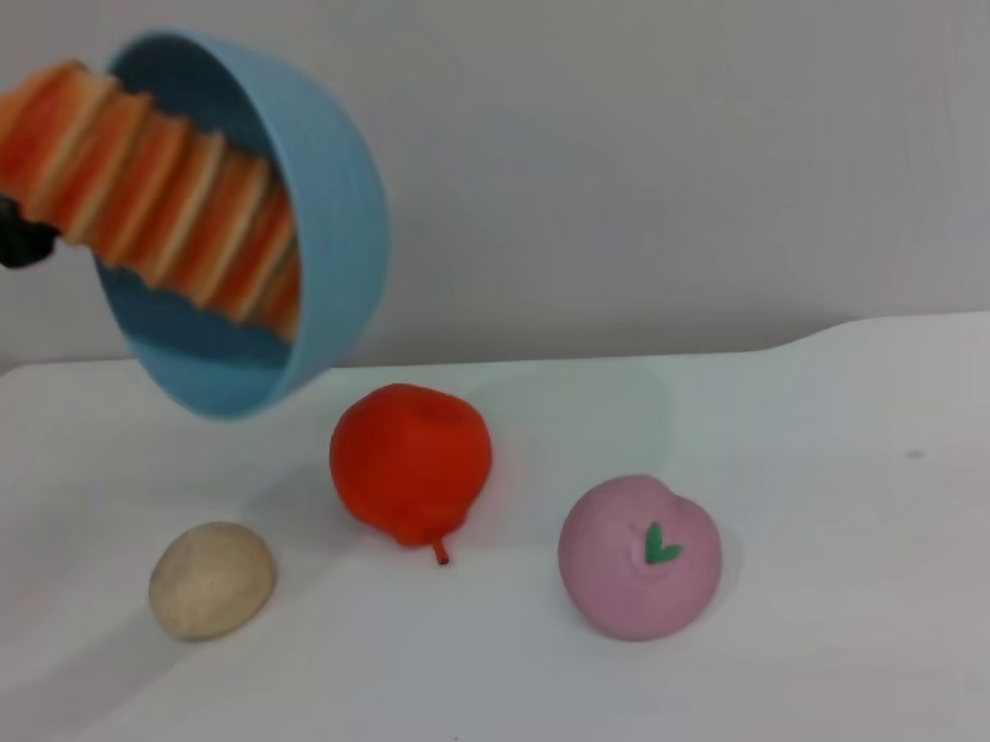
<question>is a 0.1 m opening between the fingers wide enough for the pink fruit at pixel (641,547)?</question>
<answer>Yes.</answer>
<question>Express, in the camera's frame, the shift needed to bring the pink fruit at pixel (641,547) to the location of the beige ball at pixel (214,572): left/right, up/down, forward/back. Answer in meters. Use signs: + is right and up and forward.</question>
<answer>(-0.198, -0.028, 0.088)</answer>
